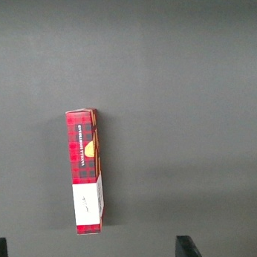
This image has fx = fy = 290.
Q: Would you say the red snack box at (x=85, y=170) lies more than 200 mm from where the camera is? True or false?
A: true
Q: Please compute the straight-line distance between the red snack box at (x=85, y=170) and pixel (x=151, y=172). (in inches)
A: They're about 6 in apart.
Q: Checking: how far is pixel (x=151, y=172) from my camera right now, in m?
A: About 0.56 m.
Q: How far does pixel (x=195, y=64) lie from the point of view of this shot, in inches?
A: The camera is 21 in from pixel (x=195, y=64).
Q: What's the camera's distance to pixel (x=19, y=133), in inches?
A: Roughly 21 in.
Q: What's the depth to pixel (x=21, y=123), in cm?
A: 53 cm.
